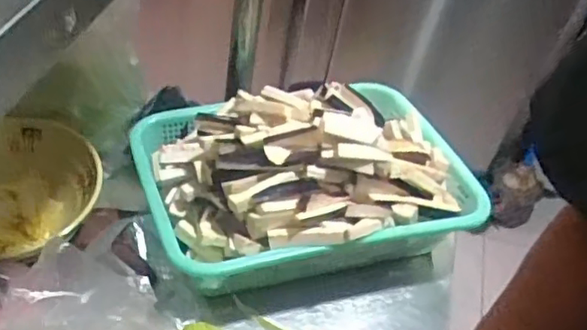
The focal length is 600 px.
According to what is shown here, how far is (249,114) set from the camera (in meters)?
0.616

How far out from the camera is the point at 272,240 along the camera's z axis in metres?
0.574

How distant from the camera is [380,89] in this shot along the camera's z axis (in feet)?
2.506

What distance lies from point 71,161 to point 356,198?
32.9 cm

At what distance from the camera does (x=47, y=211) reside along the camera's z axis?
2.038ft

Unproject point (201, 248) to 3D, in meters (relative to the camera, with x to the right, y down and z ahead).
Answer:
(-0.091, 0.082, 0.587)

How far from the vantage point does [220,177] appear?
1.926 ft

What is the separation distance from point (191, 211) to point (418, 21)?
62.47 inches

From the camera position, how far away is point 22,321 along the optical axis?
43.6 centimetres

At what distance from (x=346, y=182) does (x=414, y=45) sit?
156.1 centimetres

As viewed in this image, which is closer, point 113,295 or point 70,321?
point 70,321

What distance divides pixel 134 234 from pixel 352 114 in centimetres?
25.0

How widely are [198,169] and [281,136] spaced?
8.8cm

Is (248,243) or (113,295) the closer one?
(113,295)

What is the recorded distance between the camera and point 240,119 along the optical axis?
620mm

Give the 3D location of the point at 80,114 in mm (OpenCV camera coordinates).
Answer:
(-241, -58, 660)

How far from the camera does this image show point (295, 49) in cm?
181.3

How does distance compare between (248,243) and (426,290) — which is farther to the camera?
(426,290)

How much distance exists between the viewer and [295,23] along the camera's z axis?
5.638ft

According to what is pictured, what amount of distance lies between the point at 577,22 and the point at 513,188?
1.565 feet

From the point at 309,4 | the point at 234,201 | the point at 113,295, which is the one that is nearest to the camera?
the point at 113,295

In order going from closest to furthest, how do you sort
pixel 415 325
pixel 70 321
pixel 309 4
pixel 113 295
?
pixel 70 321 < pixel 113 295 < pixel 415 325 < pixel 309 4

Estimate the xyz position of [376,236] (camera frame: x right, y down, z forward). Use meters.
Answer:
(0.078, 0.070, 0.606)
